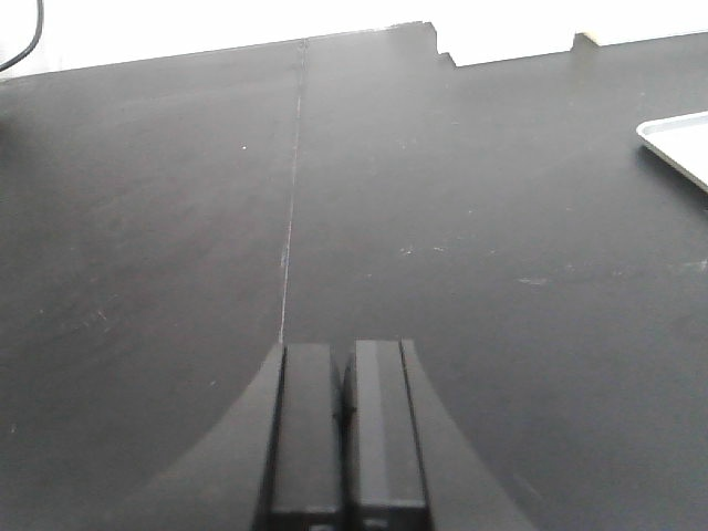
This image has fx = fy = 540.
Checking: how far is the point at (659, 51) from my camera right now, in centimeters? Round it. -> 56 cm.
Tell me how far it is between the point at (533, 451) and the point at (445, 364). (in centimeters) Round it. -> 6 cm.
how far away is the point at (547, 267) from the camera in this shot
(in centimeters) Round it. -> 33 cm.
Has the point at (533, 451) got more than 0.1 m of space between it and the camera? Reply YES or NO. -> YES.
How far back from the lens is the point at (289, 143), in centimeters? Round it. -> 51 cm.
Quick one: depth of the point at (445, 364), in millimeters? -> 277 mm.
